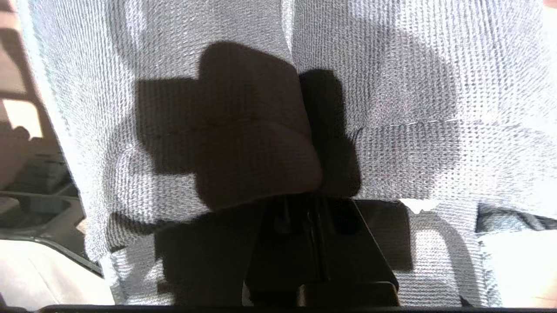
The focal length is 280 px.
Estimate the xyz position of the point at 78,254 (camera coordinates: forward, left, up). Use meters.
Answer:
(0.260, 0.187, -0.092)

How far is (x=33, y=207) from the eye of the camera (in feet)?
0.964

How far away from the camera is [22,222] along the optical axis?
10.75 inches

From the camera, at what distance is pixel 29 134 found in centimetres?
47.0

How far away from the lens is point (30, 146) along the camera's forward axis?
0.478m

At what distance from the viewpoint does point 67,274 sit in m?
0.261

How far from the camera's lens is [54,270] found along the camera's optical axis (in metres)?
0.259

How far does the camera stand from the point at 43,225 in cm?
26.8

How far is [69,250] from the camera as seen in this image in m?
0.256

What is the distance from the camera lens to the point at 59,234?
260mm
